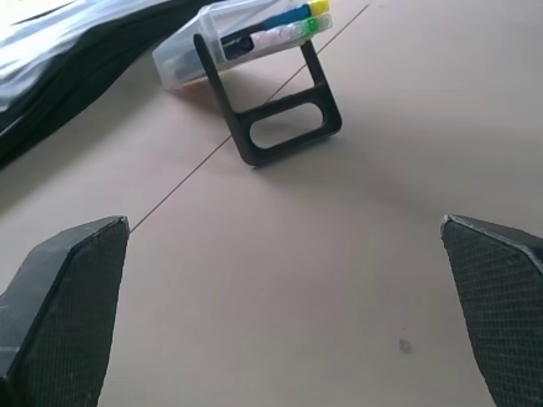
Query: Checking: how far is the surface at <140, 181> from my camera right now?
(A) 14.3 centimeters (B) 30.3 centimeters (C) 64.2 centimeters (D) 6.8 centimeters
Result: B
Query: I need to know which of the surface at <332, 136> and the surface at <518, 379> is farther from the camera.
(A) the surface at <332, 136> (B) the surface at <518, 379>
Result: A
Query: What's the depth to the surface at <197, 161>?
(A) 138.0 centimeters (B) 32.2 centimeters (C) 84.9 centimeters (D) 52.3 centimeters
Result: B
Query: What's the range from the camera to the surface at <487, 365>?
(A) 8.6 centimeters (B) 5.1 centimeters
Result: A
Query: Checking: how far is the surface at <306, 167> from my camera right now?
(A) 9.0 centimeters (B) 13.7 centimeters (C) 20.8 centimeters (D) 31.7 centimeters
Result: D
